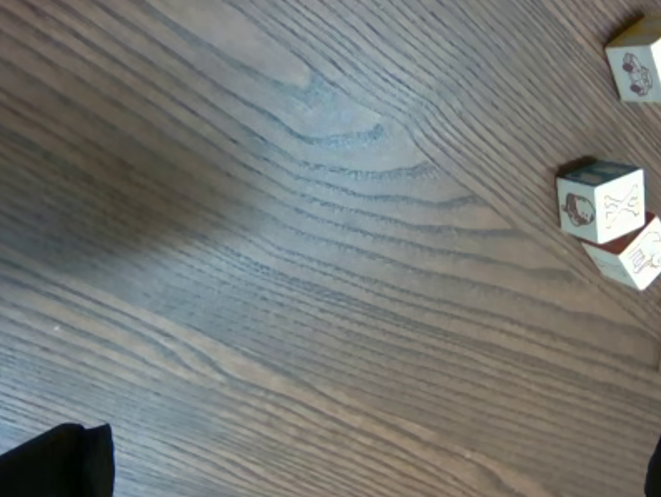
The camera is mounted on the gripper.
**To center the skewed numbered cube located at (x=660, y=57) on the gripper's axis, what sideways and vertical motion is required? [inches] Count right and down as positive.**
(5.4, -1.9)

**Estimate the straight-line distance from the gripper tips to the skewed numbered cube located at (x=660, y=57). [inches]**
9.5

